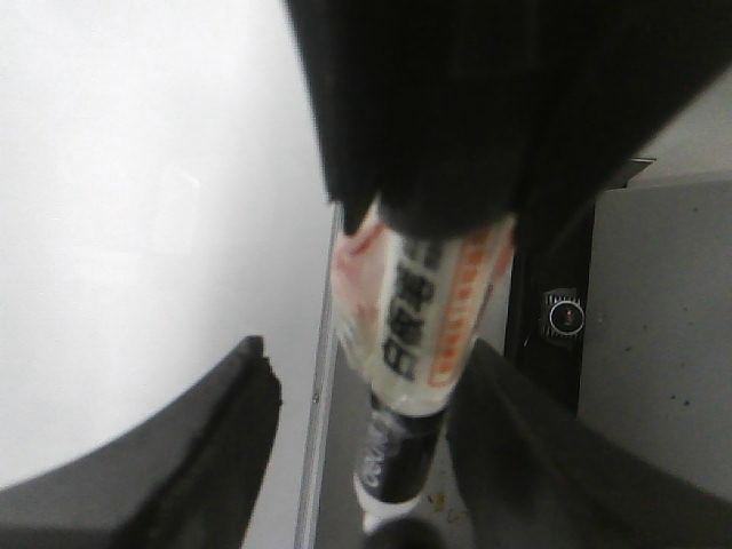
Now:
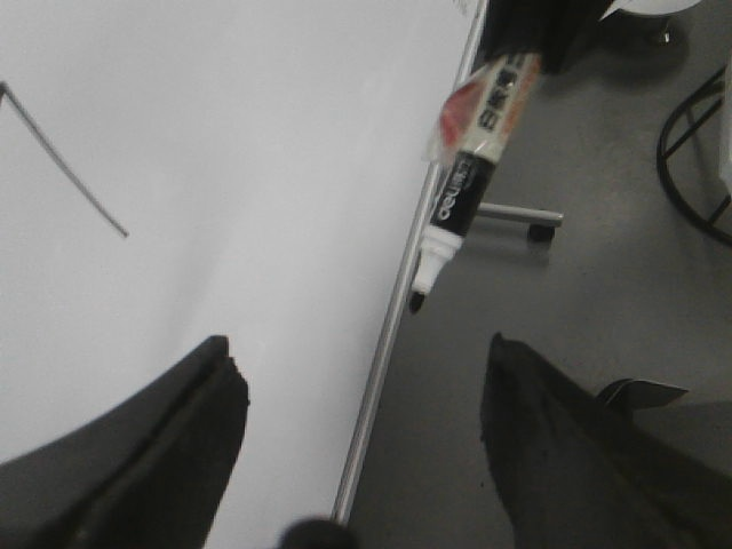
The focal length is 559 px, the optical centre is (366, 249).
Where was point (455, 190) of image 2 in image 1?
moved
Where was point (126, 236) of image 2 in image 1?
out of view
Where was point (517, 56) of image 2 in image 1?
moved
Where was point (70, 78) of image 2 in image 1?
out of view
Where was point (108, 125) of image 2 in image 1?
out of view
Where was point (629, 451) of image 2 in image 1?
on the gripper
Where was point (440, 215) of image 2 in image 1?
moved
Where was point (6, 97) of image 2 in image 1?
out of view
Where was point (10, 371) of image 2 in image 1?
out of view
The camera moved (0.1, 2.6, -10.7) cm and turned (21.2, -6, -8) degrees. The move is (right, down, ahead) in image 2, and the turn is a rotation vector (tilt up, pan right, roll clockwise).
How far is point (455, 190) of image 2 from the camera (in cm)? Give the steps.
Same point in image 1: it moved, so can't triangulate
Estimated depth ~ 19.4 cm
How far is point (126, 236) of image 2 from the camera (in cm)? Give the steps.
Same point in image 1: out of view, so can't triangulate
Estimated depth ~ 34.0 cm
